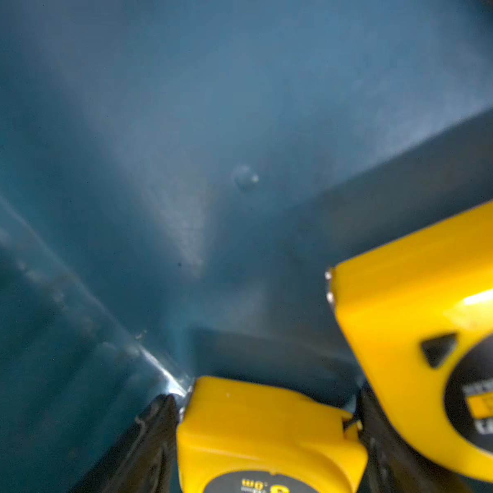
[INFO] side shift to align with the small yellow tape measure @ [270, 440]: Right: 0.4 centimetres.
